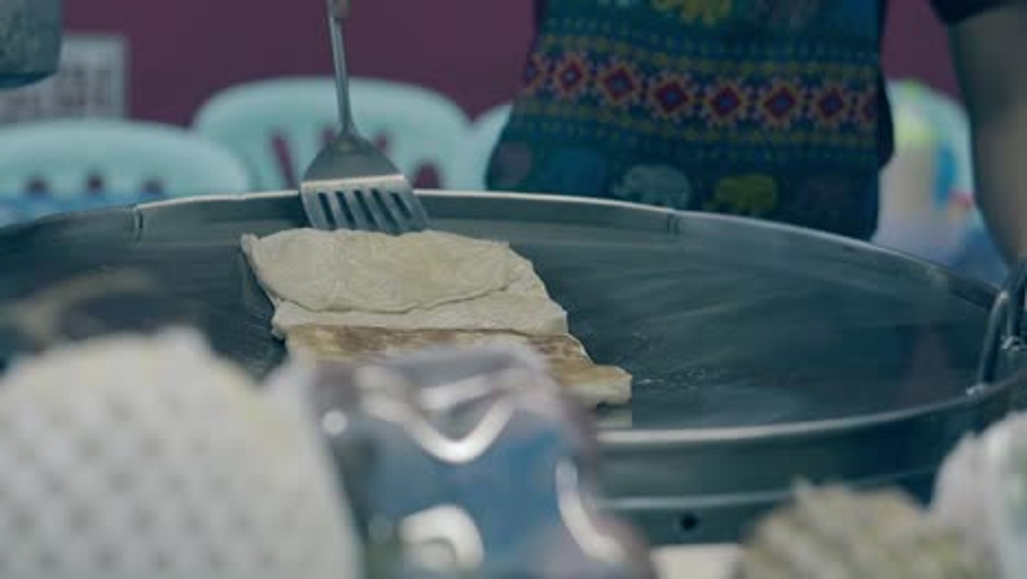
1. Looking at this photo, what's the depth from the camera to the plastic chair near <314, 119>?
3.25m.
